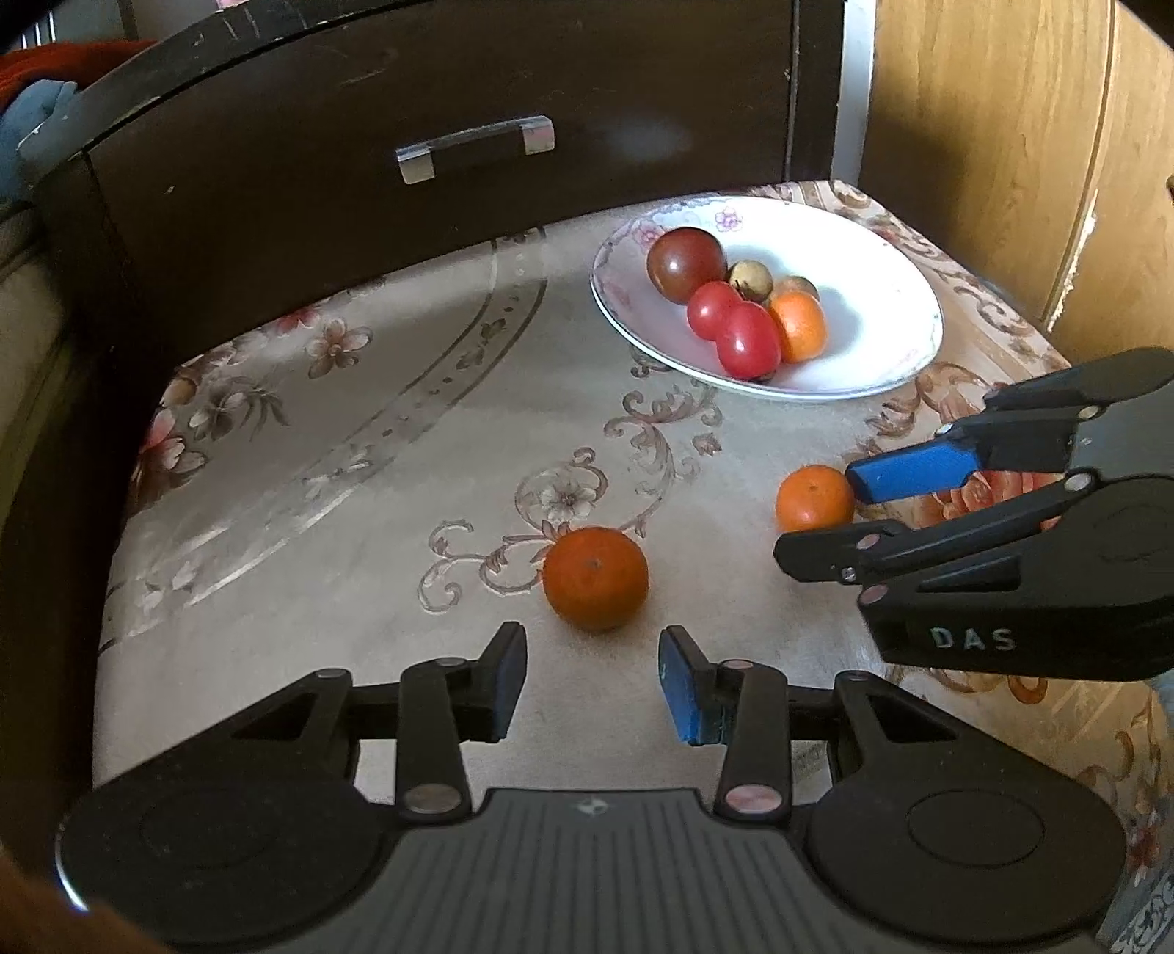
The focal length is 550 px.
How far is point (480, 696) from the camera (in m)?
0.102
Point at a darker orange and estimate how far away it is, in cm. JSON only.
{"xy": [595, 579], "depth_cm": 17.1}
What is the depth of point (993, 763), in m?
0.056
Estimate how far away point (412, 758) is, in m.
0.069
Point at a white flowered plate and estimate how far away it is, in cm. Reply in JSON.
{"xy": [874, 315], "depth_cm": 25.6}
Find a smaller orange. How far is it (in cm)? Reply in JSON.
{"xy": [814, 496], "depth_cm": 18.4}
